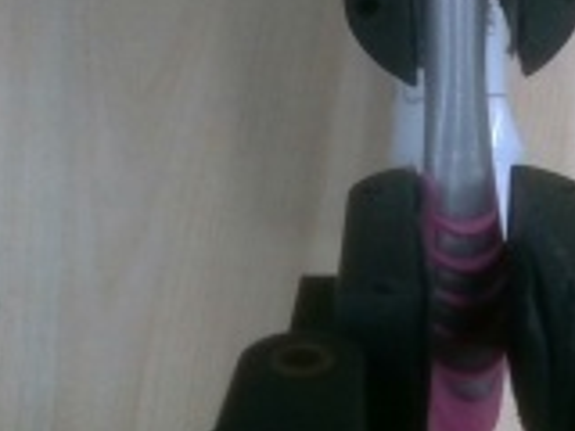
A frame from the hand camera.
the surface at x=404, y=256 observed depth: 7.9 centimetres
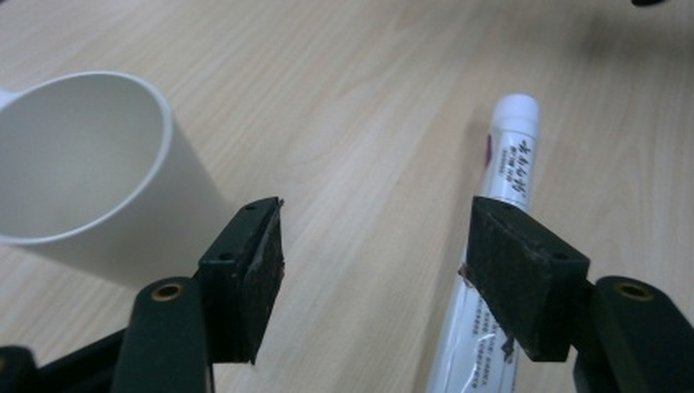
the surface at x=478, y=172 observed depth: 22.9 centimetres
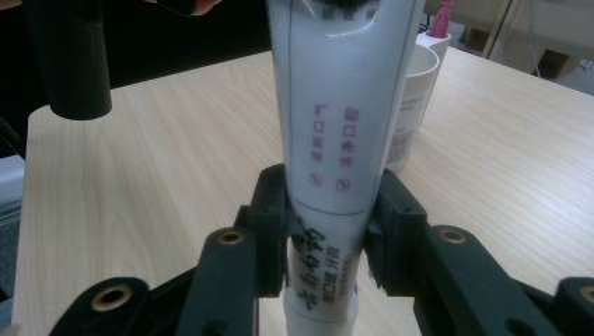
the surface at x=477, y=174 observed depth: 26.9 centimetres
